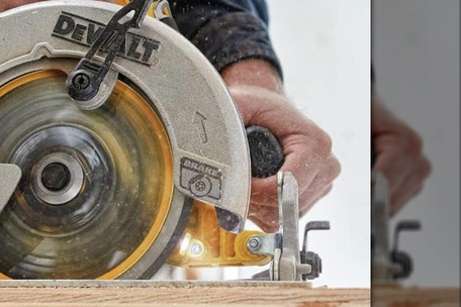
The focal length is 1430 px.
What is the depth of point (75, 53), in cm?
85.8
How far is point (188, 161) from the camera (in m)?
0.845
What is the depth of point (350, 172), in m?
0.843
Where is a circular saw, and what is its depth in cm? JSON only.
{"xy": [65, 152], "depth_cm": 86.7}
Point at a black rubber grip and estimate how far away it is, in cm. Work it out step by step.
Position in the image: (264, 151)
Edges: (257, 125), (270, 175)
Span in pixels = sqrt((270 - 257)^2 + (175 - 125)^2) = 52 px
True span ≈ 3.1 cm
Depth = focal length * true span / span in pixels = 1430 * 3.1 / 52 = 85.2 cm
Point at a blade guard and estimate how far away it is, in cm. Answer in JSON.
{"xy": [61, 45], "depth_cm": 86.1}
